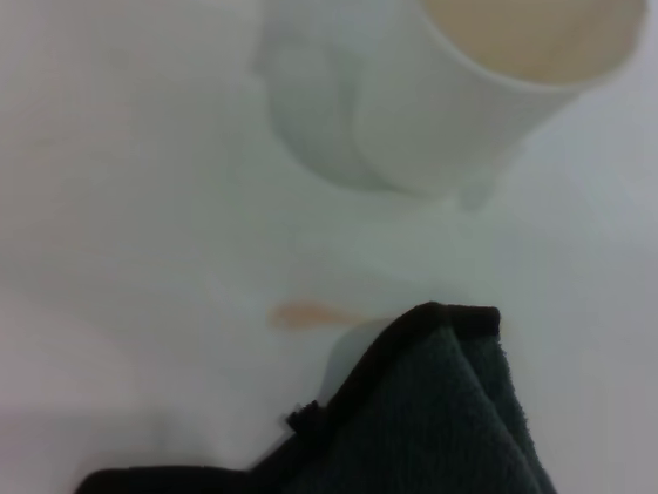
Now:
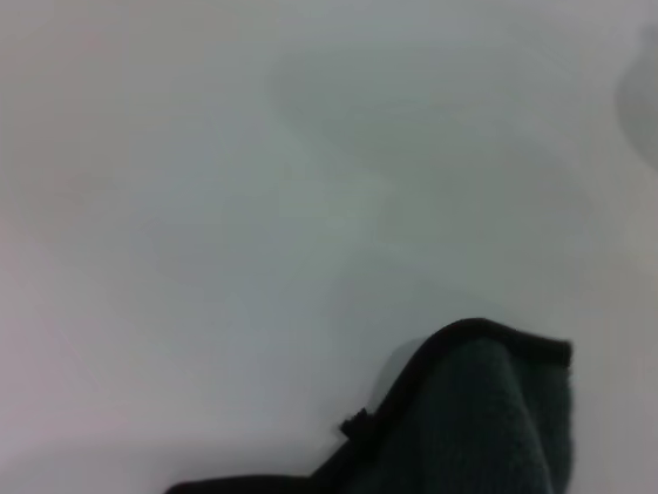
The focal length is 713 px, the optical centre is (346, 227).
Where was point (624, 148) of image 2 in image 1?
[286, 156]
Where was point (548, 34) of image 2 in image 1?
[180, 21]
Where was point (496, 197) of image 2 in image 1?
[133, 255]
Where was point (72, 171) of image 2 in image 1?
out of view
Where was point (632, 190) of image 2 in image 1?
[299, 209]
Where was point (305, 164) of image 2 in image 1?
out of view
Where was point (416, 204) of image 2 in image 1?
[23, 290]
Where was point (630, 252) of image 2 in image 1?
[303, 288]
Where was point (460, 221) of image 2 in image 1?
[86, 298]
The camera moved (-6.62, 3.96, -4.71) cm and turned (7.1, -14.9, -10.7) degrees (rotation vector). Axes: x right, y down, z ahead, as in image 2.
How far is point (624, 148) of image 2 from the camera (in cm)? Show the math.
In image 1: (286, 156)
Lens distortion: small
Corrected for the turn = (286, 156) rotated by (-7.1, 14.9, 10.7) degrees = (478, 252)
Shift in x = 478 - 624 = -146 px
Pixels from centre = 478 - 346 = 132 px
Depth = (focal length * move right - pixels from centre * move ahead) / shift = (713 * (-6.62) - 132 * (-4.71)) / (-146) = (-4720.06 - (-621.72)) / (-146) = -4098.34 / (-146) = 28.1 cm
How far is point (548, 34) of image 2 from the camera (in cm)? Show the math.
In image 1: (180, 21)
Lens distortion: small
Corrected for the turn = (180, 21) rotated by (-7.1, 14.9, 10.7) degrees = (400, 108)
Shift in x = 400 - 548 = -148 px
Pixels from centre = 400 - 346 = 54 px
Depth = (focal length * move right - pixels from centre * move ahead) / shift = (713 * (-6.62) - 54 * (-4.71)) / (-148) = (-4720.06 - (-254.34)) / (-148) = -4465.72 / (-148) = 30.2 cm
